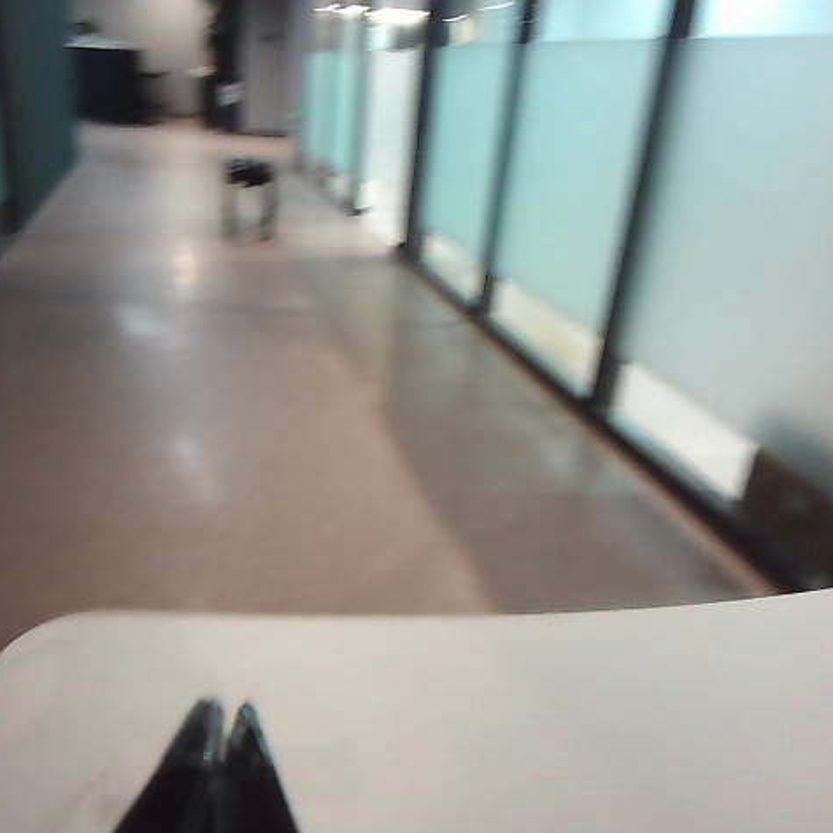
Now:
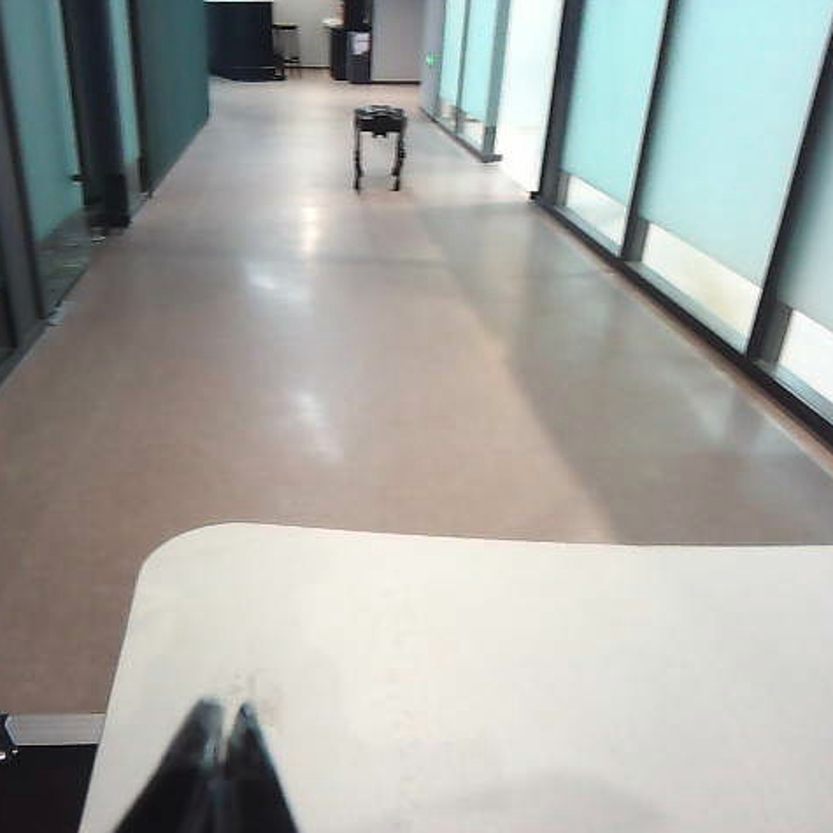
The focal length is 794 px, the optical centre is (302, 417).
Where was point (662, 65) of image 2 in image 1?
[507, 134]
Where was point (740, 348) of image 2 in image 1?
[583, 394]
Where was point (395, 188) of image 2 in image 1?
[266, 238]
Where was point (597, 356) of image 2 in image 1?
[457, 403]
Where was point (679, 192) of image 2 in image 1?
[525, 250]
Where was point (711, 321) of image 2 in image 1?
[557, 370]
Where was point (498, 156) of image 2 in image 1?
[363, 210]
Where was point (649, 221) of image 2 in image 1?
[501, 276]
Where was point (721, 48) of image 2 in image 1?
[558, 122]
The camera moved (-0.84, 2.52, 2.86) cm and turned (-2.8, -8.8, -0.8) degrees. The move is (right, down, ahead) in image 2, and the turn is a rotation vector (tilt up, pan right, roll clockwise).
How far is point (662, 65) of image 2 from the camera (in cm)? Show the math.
Match in image 1: (507, 134)
Lens distortion: small
Corrected for the turn = (507, 134) rotated by (2.8, 8.8, 0.8) degrees = (654, 76)
Shift in y = 76 − 65 = 11 px
Pixels from centre = 76 − 417 = -341 px
Depth = (focal length × move down − pixels from centre × move ahead) / shift = (794 × 2.52 − (-341) × 2.86) / 11 = (2000.88 − (-975.26)) / 11 = 2976.14 / 11 = 270.6 cm
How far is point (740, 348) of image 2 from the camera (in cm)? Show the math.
Match in image 1: (583, 394)
Lens distortion: small
Corrected for the turn = (583, 394) rotated by (2.8, 8.8, 0.8) degrees = (731, 357)
Shift in x = 731 − 740 = -9 px, too small to triangulate
Depth by eye ≈ 238.9 cm
